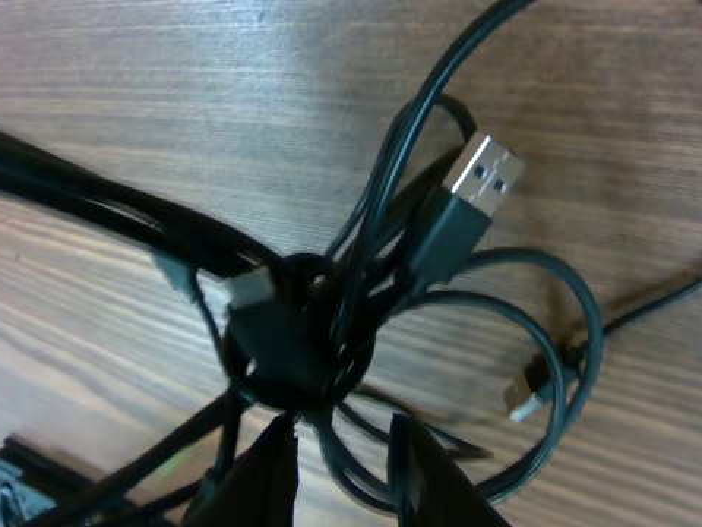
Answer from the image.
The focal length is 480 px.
Query: What's the depth to the spot at (462, 120)?
Result: 14.5 centimetres.
Query: How far is the spot at (56, 495) from me, looking through this camera?
Result: 35.3 centimetres.
Query: Find the depth of the spot at (35, 229).
Result: 26.9 centimetres.
